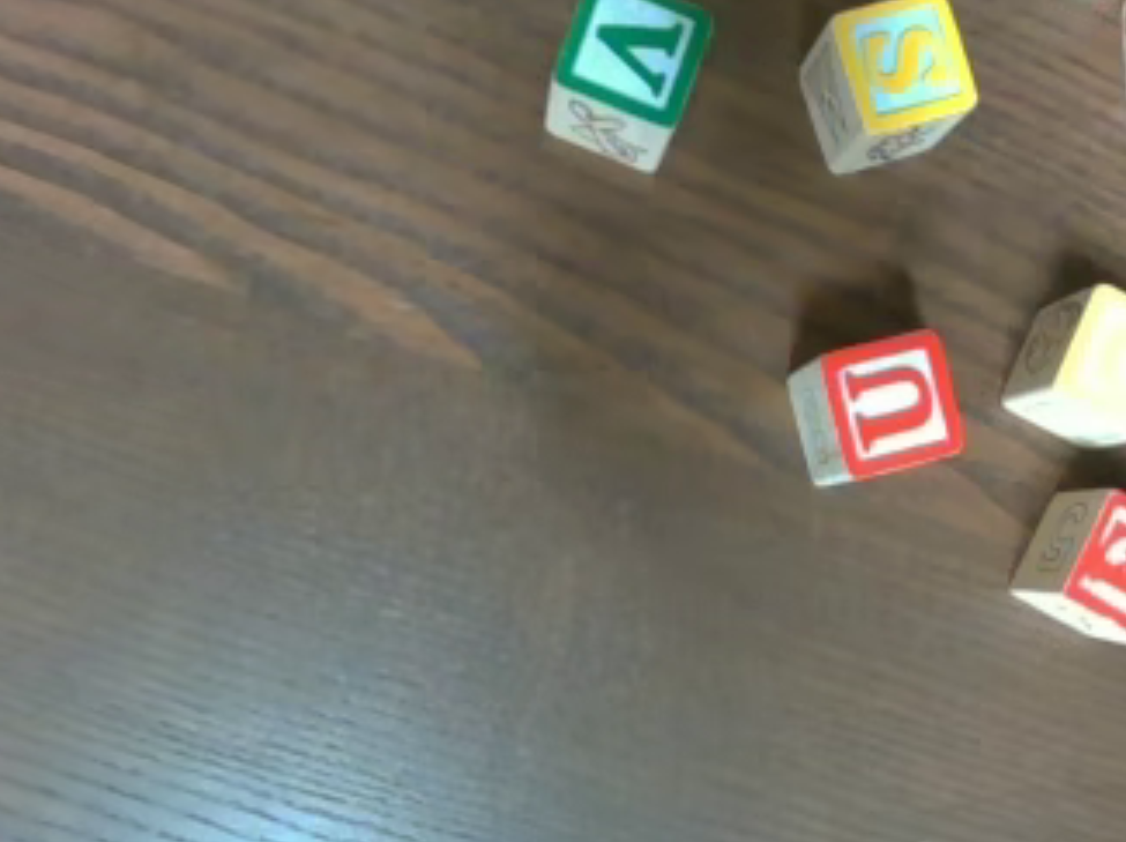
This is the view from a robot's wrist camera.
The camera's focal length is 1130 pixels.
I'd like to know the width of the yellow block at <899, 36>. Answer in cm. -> It measures about 2.8 cm.
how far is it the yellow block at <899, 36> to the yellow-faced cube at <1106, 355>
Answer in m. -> Around 0.091 m, point to point.
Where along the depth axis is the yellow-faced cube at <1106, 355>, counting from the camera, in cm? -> About 27.1 cm.
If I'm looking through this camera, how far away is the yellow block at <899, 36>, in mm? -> Roughly 264 mm from the viewpoint.
